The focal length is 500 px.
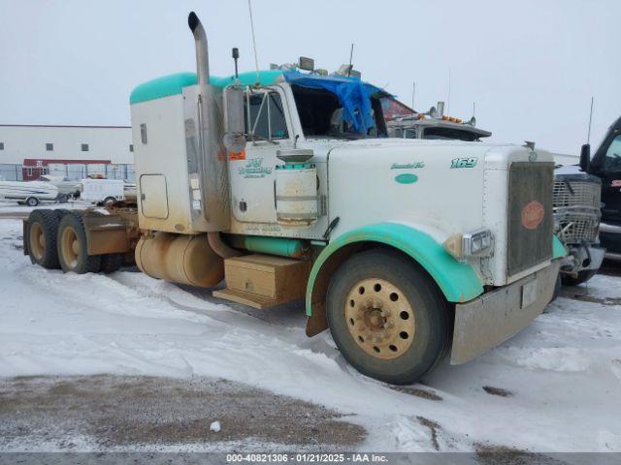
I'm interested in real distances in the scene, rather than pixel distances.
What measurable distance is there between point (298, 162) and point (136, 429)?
8.58ft

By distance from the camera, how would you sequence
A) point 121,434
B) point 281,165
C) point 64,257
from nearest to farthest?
point 121,434, point 281,165, point 64,257

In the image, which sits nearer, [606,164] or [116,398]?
[116,398]

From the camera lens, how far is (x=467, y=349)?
3535 mm

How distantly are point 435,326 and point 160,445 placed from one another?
201cm

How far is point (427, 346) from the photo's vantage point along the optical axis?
3.65m

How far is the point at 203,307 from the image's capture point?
241 inches

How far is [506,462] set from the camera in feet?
9.45

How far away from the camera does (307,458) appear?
9.30 feet

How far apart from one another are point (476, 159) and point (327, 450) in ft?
7.59

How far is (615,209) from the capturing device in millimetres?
8031

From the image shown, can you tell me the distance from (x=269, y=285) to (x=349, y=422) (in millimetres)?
1985

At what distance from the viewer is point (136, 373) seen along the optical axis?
13.1ft

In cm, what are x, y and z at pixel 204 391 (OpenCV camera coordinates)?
(-79, 119, 370)

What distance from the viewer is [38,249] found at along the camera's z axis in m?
8.92

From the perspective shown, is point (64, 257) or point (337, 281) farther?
point (64, 257)

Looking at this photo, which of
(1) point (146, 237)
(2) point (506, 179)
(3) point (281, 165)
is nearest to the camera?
(2) point (506, 179)

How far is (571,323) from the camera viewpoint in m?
5.43

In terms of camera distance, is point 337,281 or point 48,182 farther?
point 48,182

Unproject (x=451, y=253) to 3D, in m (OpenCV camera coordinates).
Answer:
(1.01, 0.15, 3.56)

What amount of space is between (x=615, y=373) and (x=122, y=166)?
45.3 m

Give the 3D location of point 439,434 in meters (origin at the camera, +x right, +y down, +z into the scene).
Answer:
(0.80, 1.26, 3.11)

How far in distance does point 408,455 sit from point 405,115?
7.29 metres
